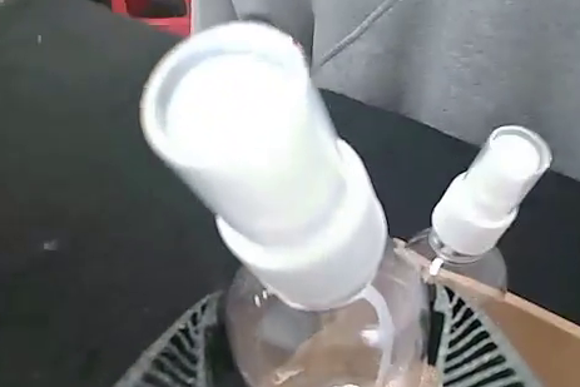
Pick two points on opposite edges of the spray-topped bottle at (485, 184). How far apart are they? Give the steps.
True span ≈ 5.4 cm
Opposite edges: (455, 273), (505, 127)
Span in the image = √((505 - 455)² + (273 - 127)²) = 154 px
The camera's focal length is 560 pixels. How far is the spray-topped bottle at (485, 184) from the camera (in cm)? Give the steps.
Depth = focal length · true span / span in the image = 560 · 5.4 / 154 = 19.6 cm
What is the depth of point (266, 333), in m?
0.113
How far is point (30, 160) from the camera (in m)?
0.391
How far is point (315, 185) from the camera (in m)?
0.078
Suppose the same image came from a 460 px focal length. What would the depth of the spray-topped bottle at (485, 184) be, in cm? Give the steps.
Depth = focal length · true span / span in the image = 460 · 5.4 / 154 = 16.1 cm
